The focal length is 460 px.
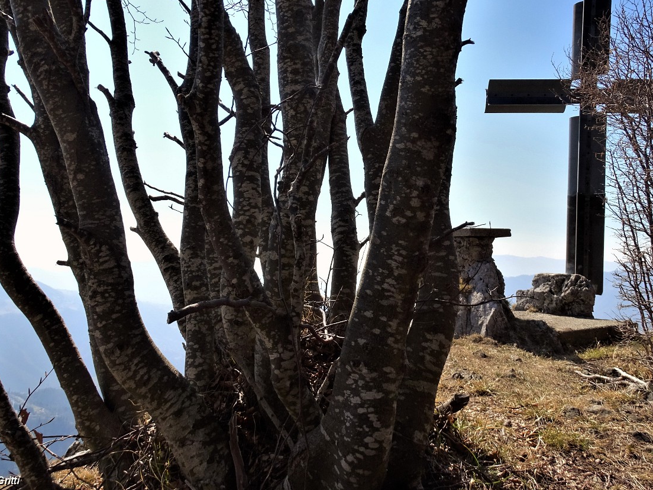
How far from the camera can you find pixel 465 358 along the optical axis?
18.3ft

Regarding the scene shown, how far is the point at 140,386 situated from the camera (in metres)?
2.25

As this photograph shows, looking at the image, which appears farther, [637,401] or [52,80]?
[637,401]

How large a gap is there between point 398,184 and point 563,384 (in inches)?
159

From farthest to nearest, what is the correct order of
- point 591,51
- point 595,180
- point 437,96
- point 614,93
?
point 595,180, point 591,51, point 614,93, point 437,96

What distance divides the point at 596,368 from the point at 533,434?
2.55 meters

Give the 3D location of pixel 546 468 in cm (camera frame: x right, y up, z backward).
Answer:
(135, -137, -289)

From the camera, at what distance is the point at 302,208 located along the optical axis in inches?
101

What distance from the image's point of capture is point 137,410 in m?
3.15

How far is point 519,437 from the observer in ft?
10.8

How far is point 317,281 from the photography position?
169 inches

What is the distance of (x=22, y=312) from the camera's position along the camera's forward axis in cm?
291

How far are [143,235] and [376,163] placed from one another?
5.46ft

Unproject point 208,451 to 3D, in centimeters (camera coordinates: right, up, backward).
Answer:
(-59, -103, -238)

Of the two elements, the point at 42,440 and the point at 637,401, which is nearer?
the point at 42,440

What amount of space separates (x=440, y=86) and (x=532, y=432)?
8.99ft

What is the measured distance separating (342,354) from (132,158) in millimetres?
1993

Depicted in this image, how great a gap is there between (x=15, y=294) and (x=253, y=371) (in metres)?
1.57

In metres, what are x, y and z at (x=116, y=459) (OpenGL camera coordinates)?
(-1.23, -1.25, -2.80)

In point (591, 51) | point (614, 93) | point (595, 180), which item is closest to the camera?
point (614, 93)

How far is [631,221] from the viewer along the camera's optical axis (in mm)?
4745

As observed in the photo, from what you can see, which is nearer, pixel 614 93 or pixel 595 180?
pixel 614 93

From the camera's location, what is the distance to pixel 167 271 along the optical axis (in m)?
3.22
